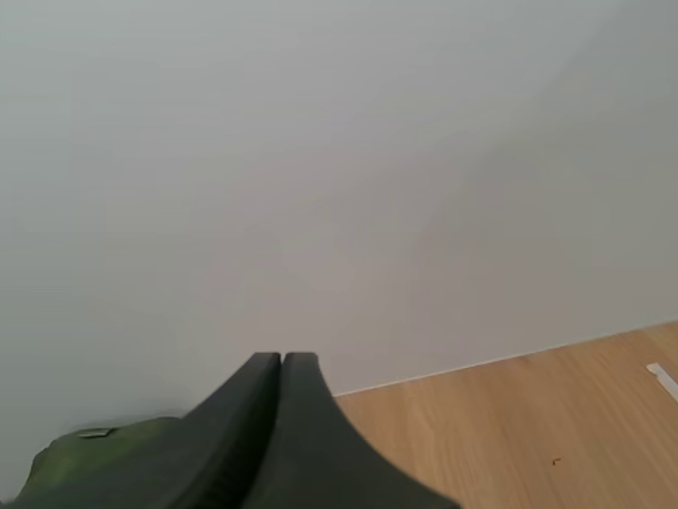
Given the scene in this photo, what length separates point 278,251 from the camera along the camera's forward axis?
0.525m

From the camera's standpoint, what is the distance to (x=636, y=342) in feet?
1.807

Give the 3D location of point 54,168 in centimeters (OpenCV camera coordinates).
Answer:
(-25.9, -7.8, 47.6)

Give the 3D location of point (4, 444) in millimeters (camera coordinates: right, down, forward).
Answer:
(-401, 228, 633)

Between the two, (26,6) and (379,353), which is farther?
(379,353)

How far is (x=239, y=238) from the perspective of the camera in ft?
1.694

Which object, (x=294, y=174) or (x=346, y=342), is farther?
(x=346, y=342)

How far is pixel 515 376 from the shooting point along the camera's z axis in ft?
1.826

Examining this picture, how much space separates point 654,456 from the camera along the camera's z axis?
42.7 centimetres

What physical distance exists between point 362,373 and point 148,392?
24.4 cm

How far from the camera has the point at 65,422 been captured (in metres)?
0.618

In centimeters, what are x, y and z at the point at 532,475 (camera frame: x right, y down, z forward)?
(16.2, 18.6, 44.3)

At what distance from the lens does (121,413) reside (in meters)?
0.613

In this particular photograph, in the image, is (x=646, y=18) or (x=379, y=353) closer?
(x=646, y=18)

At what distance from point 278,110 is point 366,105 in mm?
78

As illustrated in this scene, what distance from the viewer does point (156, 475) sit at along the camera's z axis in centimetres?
6.4

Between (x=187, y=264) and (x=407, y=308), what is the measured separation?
23.0cm

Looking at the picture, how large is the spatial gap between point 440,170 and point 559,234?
0.141 meters

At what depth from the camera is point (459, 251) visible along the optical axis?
20.83 inches

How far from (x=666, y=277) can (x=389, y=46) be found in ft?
1.224

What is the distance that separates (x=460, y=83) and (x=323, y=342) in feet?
0.981
